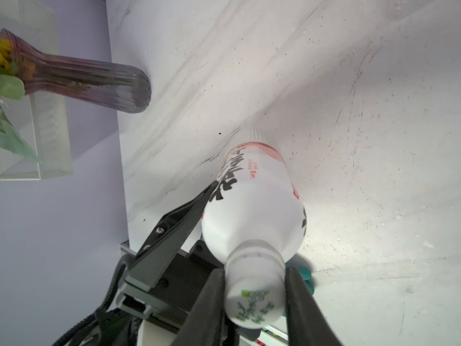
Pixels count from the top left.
[request] Is the white bottle seen at column 253, row 217 within a radius of 2 cm around the gripper fingertips? Yes or no?
[reply] No
[request] The distance from the gripper fingertips to the white cap seen at column 255, row 264 is what? (in centimeters)
[reply] About 1.5 cm
